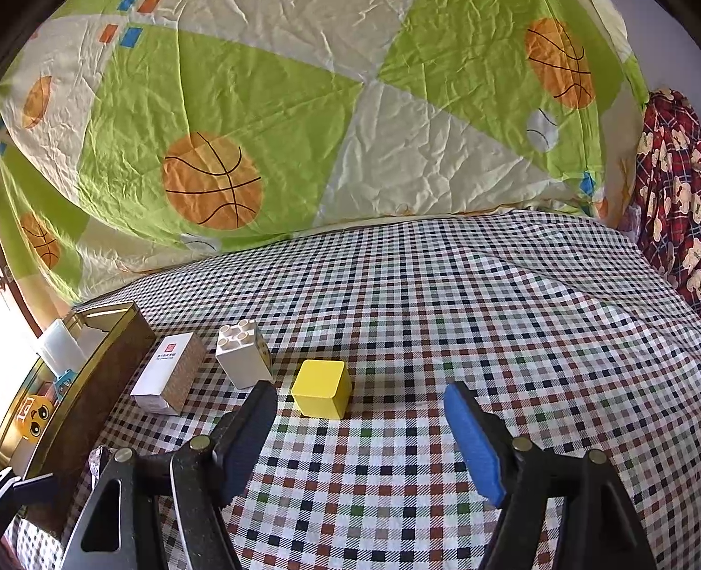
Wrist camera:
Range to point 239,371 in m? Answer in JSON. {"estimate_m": 0.188}
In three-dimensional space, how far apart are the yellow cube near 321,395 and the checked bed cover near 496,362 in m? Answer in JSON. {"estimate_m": 0.120}
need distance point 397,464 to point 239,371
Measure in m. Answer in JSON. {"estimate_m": 0.125}
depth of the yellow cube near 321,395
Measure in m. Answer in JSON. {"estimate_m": 0.153}
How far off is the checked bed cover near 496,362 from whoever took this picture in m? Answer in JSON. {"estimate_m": 0.175}
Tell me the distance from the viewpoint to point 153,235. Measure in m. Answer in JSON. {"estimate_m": 0.402}
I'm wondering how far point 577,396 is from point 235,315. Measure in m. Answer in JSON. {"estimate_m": 0.313}
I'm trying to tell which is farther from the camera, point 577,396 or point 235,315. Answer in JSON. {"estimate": "point 235,315"}
